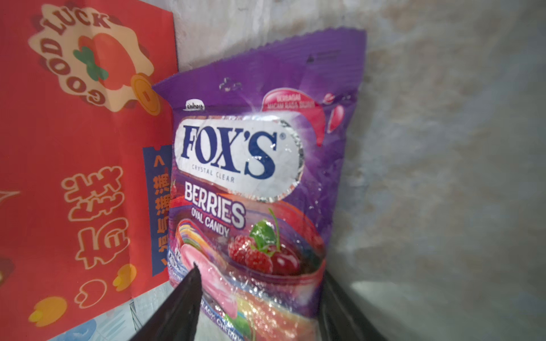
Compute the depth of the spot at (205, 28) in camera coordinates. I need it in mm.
126 millimetres.
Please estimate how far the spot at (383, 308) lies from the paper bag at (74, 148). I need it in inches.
6.5 inches.
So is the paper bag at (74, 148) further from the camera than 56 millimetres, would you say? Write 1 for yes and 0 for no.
1
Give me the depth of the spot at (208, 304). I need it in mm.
118 millimetres.
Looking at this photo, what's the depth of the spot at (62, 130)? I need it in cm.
9.9 centimetres.
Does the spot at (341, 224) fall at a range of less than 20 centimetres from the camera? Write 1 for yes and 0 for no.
1
